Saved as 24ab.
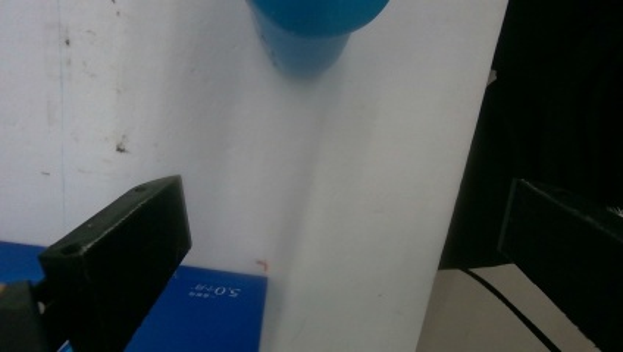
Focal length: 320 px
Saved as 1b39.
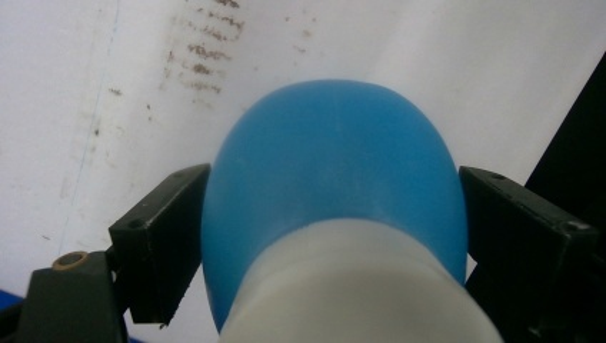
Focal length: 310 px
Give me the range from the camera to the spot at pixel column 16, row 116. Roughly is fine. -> 21 cm.
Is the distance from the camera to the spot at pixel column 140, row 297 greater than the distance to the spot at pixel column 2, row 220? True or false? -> False.
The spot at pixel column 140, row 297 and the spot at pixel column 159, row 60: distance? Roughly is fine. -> 17 cm.
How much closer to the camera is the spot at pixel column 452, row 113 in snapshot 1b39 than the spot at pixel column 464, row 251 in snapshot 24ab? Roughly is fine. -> 18 cm.
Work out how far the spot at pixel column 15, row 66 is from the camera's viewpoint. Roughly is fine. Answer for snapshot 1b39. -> 20 cm.
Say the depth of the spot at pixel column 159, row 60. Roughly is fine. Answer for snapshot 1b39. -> 20 cm.
